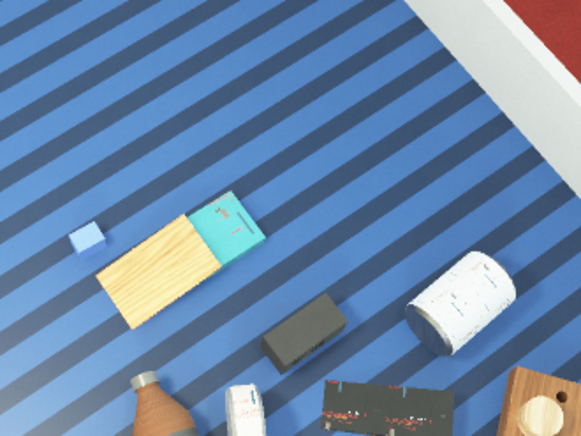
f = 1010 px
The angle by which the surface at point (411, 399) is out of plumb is 78 degrees.
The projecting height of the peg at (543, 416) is 2.4 cm.
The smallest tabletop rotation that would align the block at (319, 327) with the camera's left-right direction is 37 degrees.
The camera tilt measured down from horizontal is 68 degrees.
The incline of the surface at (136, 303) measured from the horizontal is 10 degrees.
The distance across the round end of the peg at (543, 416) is 4.3 cm.
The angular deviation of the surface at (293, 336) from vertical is 90 degrees.
